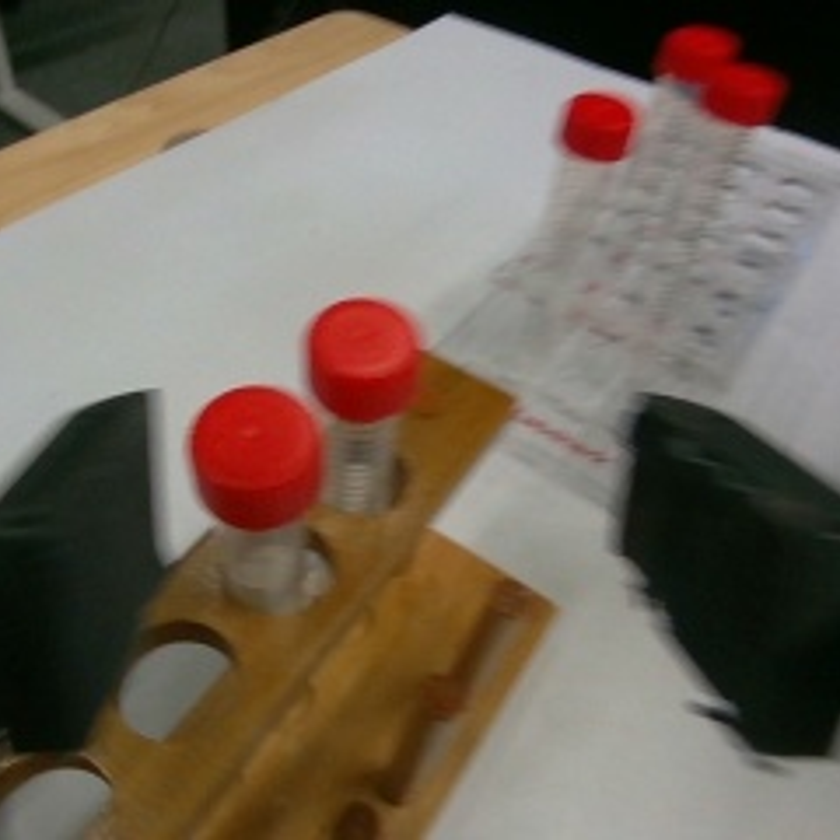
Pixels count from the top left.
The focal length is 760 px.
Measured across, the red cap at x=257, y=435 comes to 19 mm.
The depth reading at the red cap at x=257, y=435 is 116 mm.
